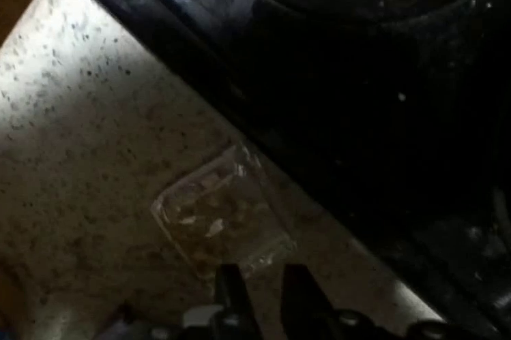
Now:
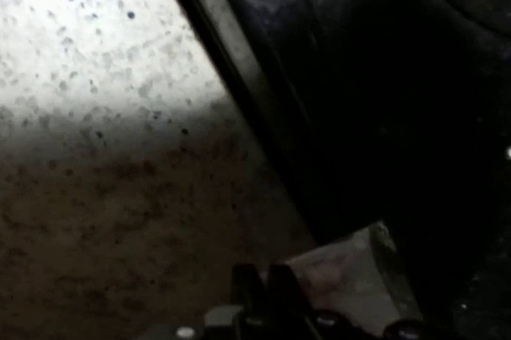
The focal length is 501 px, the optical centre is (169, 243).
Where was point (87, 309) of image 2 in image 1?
[151, 265]
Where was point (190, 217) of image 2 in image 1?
[202, 189]
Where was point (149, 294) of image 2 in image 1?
[190, 247]
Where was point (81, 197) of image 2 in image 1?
[128, 193]
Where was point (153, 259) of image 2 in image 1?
[185, 223]
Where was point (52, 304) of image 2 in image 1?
[128, 266]
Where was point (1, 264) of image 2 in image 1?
[90, 246]
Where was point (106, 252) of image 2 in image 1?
[153, 225]
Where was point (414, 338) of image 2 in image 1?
on the gripper
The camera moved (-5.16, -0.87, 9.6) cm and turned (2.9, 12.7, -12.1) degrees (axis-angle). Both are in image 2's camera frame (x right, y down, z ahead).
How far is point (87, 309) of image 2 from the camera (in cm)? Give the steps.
Same point in image 1: (151, 265)
Lens distortion: small
Corrected for the turn = (151, 265) rotated by (-2.9, -12.7, 12.1) degrees = (30, 275)
Parallax in x = 30 − 87 = -57 px
Pixels from centre = 30 − 169 = -139 px
Depth = (focal length × move right − pixels from centre × move ahead) ÷ parallax = (501 × (-5.16) − (-139) × 9.6) ÷ (-57) = (-2585.16 − (-1334.4)) ÷ (-57) = -1250.76 ÷ (-57) = 21.9 cm
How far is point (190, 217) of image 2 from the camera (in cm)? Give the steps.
Same point in image 1: (202, 189)
Lens distortion: small
Corrected for the turn = (202, 189) rotated by (-2.9, -12.7, 12.1) degrees = (99, 211)
Parallax in x = 99 − 190 = -91 px
Pixels from centre = 99 − 169 = -70 px
Depth = (focal length × move right − pixels from centre × move ahead) ÷ parallax = (501 × (-5.16) − (-70) × 9.6) ÷ (-91) = (-2585.16 − (-672)) ÷ (-91) = -1913.16 ÷ (-91) = 21.0 cm
